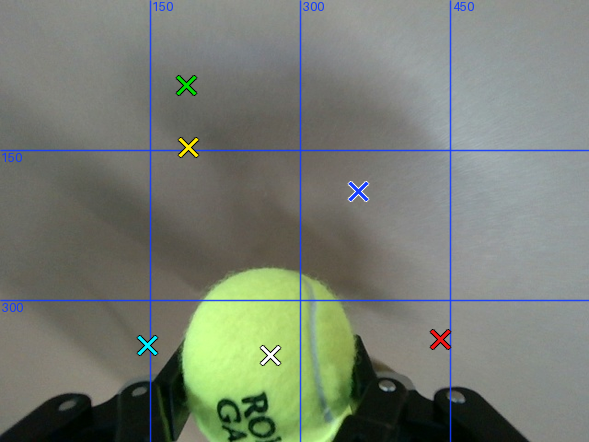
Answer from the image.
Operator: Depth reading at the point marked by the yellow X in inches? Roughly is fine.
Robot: 7
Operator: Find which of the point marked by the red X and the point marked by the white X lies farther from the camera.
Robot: point marked by the red X
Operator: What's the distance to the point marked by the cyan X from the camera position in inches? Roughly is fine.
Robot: 9
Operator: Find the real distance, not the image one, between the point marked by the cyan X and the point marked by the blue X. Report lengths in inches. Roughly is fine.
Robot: 6
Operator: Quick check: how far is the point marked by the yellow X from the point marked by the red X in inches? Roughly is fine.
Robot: 6
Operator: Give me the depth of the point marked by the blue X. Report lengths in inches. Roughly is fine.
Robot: 7
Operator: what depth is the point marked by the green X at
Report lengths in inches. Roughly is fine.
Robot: 7
